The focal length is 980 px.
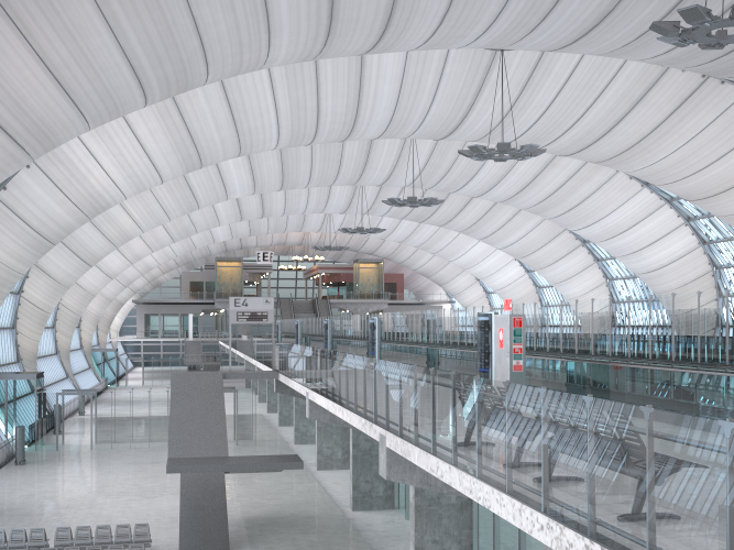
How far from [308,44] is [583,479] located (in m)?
27.3

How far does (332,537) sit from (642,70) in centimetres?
2838

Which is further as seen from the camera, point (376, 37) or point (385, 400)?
point (376, 37)

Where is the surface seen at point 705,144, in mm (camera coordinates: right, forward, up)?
(17757, 50906, 6823)

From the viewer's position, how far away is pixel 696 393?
14809 millimetres

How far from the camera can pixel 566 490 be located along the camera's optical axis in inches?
299

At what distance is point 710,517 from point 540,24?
1198 inches

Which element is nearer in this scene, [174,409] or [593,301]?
[593,301]

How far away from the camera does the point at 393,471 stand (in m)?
14.8

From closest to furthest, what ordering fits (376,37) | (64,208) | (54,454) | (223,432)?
(223,432)
(376,37)
(64,208)
(54,454)

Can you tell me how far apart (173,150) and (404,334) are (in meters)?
14.5

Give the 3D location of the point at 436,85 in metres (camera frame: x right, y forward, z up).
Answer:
(3.34, 47.24, 9.10)

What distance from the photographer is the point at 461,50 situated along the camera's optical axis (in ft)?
148

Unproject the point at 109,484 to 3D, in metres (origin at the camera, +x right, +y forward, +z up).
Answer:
(-10.65, 40.42, -8.69)

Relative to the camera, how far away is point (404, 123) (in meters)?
50.8

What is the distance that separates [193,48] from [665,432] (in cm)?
2621

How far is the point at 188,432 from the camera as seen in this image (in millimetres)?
28553

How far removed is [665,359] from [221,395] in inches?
637

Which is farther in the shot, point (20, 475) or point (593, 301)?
point (20, 475)

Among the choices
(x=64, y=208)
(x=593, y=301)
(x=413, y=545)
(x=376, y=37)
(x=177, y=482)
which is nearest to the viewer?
(x=593, y=301)

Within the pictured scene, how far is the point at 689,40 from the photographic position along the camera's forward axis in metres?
26.2

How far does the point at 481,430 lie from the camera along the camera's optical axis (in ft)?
32.4

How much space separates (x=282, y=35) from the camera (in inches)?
1231
